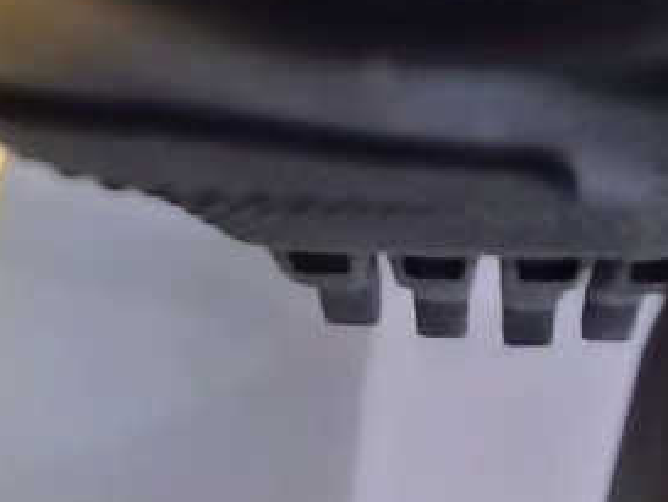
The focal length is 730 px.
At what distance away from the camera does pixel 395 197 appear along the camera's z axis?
6.4 centimetres

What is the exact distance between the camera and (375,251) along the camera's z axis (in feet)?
0.29

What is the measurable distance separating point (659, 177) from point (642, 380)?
0.02 meters

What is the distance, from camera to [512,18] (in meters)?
0.05

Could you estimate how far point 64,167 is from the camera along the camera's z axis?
0.07 meters

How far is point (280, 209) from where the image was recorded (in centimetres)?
7.2

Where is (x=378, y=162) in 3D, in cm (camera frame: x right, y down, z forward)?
(0.4, -0.7, 5.8)

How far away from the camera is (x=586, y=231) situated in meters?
0.07

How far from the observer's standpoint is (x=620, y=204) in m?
0.06

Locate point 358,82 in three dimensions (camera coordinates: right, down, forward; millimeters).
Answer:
(2, -11, 52)

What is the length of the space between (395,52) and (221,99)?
0.01 metres

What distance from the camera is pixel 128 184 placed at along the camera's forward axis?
77 millimetres

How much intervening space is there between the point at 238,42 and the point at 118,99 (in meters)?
0.01

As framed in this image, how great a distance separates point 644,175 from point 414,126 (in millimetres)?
18

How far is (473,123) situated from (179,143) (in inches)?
0.94

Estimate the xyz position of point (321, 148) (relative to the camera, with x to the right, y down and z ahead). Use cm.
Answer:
(-0.1, -0.7, 5.8)

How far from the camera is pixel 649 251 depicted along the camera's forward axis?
0.07 m

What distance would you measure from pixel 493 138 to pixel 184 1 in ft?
0.07
